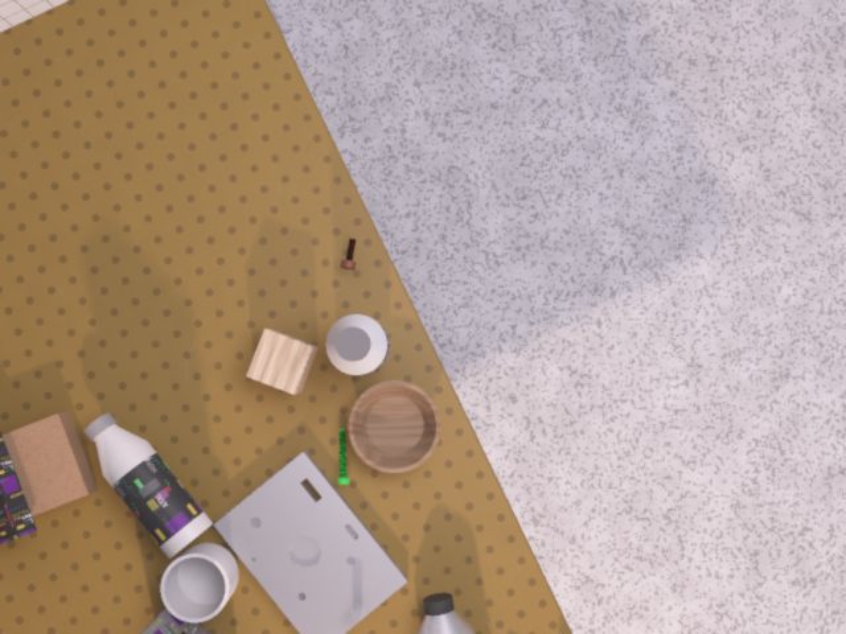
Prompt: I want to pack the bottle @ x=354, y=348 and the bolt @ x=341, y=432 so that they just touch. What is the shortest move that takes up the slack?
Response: About 0.061 meters

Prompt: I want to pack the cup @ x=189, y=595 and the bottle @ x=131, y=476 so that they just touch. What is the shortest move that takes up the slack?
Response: About 0.004 meters

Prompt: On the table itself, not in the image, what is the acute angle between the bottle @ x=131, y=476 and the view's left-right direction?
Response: About 51 degrees

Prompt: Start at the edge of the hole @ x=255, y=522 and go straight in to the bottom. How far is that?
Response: About 0.007 meters

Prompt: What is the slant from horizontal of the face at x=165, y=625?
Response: About 90 degrees

